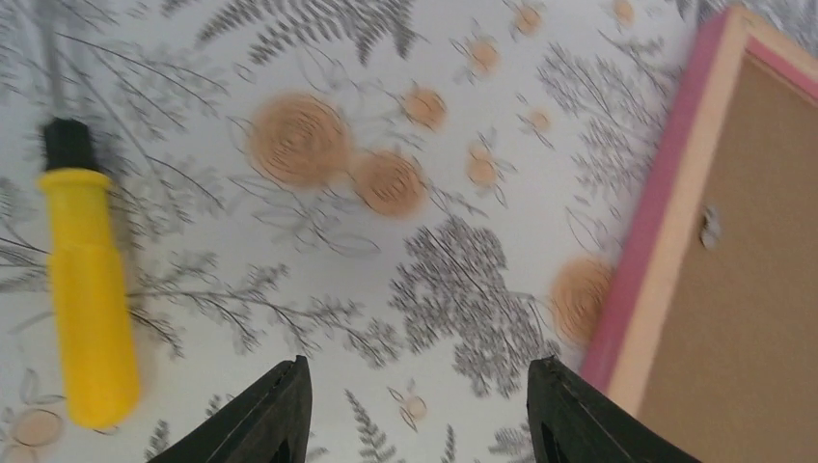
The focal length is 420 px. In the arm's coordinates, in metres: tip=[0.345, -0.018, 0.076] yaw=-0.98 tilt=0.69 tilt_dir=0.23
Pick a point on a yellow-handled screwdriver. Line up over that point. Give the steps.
Yellow-handled screwdriver: at (87, 290)
Where the gripper would land: (369, 355)
Gap right in the image ≈ -0.093 m
Gap up in the image ≈ 0.024 m
Image right, in the arm's axes = (cos(yaw), sin(yaw)) = (cos(-0.98), sin(-0.98)) = (0.557, -0.830)
Image up, in the arm's axes = (-sin(yaw), cos(yaw)) = (0.830, 0.557)
Move = gap right * image right + gap up * image up = -0.093 * (0.557, -0.830) + 0.024 * (0.830, 0.557) = (-0.032, 0.091) m
Goal = tip + move = (0.345, -0.018) + (-0.032, 0.091) = (0.313, 0.073) m
Distance to move = sqrt((-0.032)^2 + 0.091^2) = 0.096 m
Lined up to begin with (within 0.02 m)? 0.096 >= 0.02, so no
